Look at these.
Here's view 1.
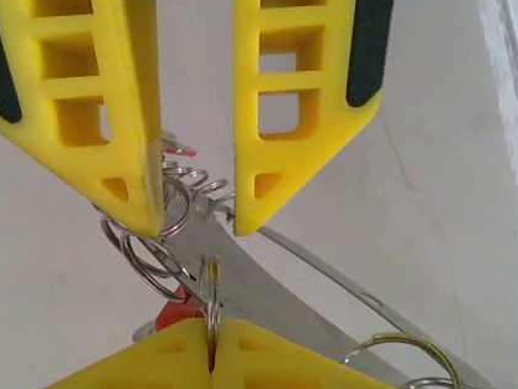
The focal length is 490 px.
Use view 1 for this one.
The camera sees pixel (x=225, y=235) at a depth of 290mm.
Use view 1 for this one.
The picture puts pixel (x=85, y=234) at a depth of 307mm.
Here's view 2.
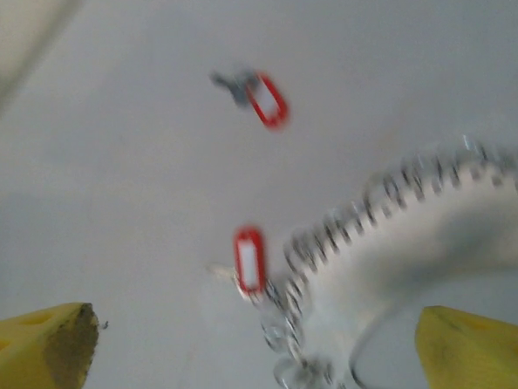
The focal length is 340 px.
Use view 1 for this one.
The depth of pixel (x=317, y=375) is 73mm.
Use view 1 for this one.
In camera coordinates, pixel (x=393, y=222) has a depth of 279mm.
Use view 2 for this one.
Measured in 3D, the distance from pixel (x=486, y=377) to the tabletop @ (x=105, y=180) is 353mm.
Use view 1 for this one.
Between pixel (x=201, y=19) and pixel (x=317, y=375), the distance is 255mm.
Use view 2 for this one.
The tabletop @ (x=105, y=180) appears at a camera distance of 351mm.
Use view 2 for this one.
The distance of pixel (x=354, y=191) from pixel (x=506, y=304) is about 97mm.
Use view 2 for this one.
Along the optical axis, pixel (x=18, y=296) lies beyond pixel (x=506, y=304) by 243mm.
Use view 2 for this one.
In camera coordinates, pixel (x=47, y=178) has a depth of 411mm.
